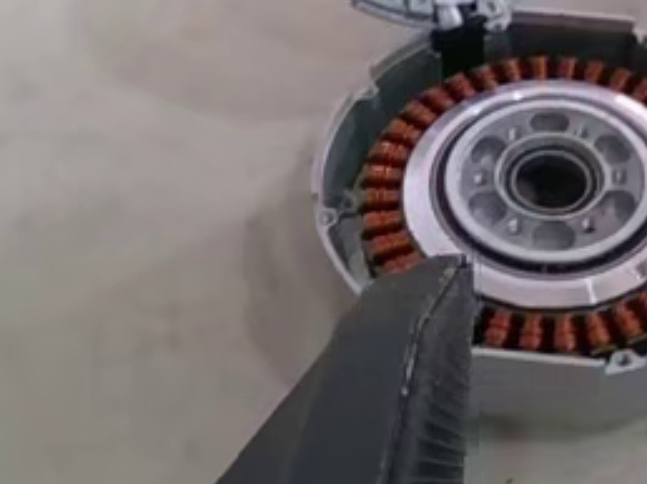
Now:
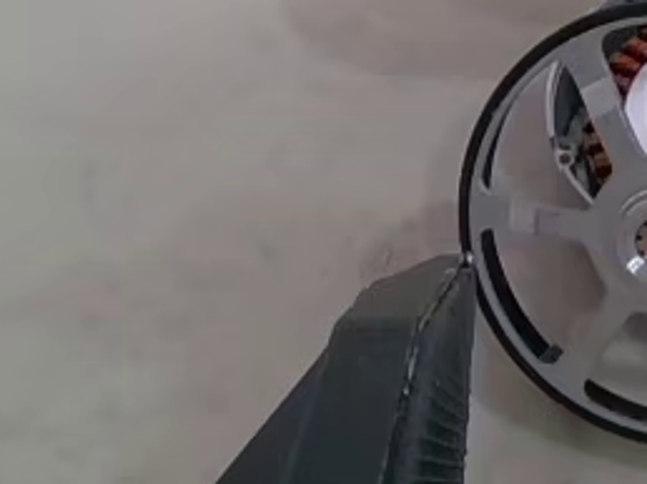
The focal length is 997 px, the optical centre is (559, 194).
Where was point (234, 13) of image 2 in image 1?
out of view
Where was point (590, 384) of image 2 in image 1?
hidden
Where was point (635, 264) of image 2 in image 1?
hidden
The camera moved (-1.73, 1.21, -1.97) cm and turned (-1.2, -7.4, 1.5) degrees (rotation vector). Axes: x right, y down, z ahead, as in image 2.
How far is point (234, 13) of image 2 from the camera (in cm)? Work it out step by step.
In image 1: out of view, so can't triangulate
Estimated depth ~ 28.1 cm
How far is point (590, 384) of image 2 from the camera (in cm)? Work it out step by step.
In image 1: hidden, so can't triangulate
Estimated depth ~ 19.5 cm
